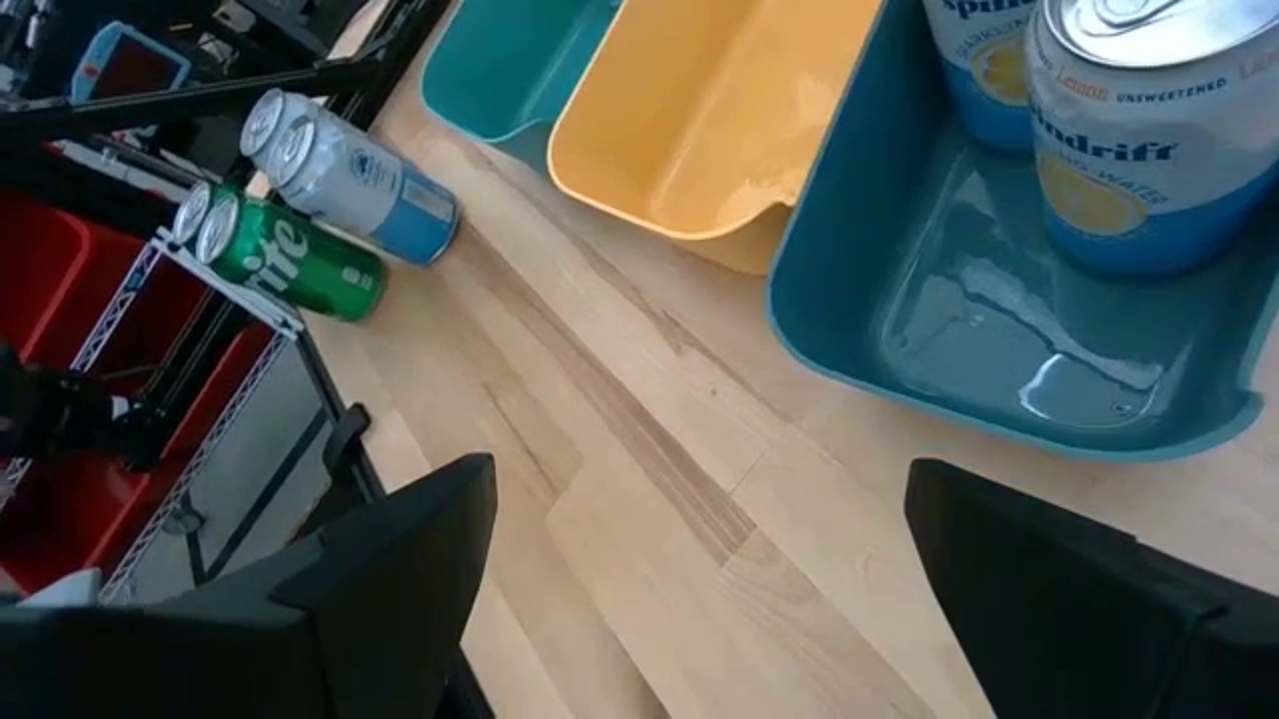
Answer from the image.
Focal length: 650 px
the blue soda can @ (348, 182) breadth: 0.062 m
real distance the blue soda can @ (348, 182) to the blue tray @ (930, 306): 0.364 m
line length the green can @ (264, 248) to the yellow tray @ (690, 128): 0.310 m
